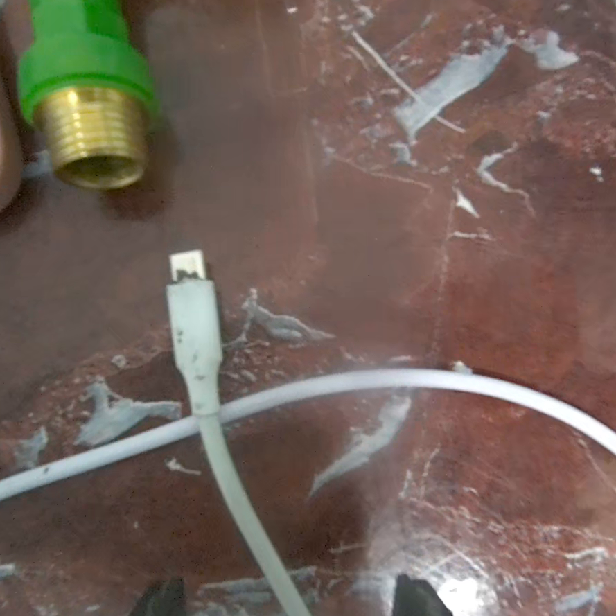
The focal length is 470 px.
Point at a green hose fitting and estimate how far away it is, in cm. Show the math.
Position in the image: (86, 84)
Opposite edges: (22, 56), (138, 53)
Apparent span = √((138 - 22)² + (56 - 53)²) = 116 px
Real span ≈ 2.2 cm
Depth = focal length · real span / apparent span = 470 · 2.2 / 116 = 8.9 cm
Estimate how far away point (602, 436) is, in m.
0.117
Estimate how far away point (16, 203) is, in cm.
11.4
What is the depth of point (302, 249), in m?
0.117
